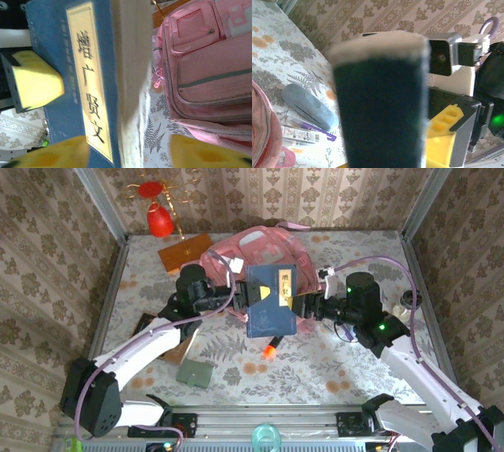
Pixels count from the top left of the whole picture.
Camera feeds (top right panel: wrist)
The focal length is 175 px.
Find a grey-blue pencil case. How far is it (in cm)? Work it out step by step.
Pixel: (308, 106)
Opposite edges: (285, 87), (331, 126)
Size in the image = √((331 − 285)² + (126 − 87)²) = 60 px
Actual size ≈ 14.5 cm
Depth = focal length × actual size ÷ size in the image = 175 × 14.5 ÷ 60 = 42.3 cm
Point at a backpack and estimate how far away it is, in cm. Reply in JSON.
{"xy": [254, 136], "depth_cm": 25.0}
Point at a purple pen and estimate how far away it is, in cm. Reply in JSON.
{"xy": [325, 133], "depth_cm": 43.6}
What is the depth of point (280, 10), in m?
0.63
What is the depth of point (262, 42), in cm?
47.6
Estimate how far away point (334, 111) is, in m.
0.53
